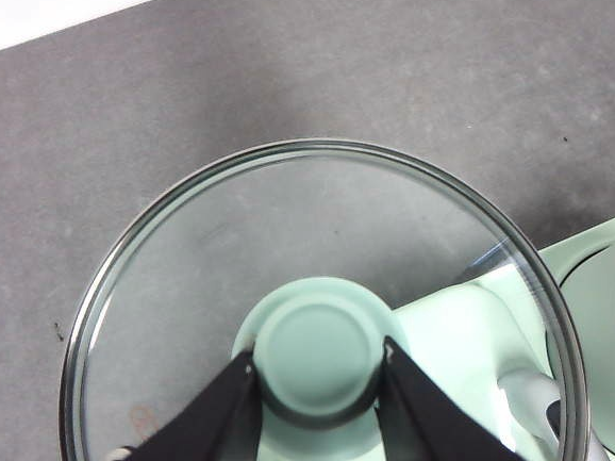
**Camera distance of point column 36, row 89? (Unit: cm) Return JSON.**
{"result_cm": 44.9}

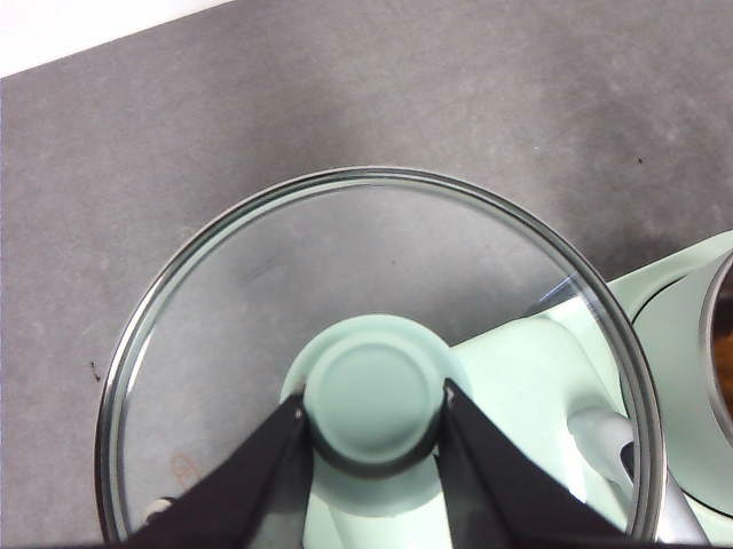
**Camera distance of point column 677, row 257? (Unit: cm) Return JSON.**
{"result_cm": 36.4}

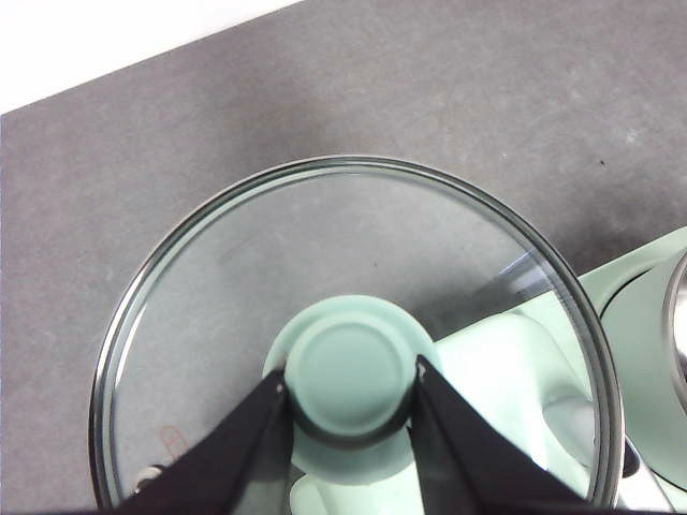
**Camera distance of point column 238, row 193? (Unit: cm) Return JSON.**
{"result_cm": 16.4}

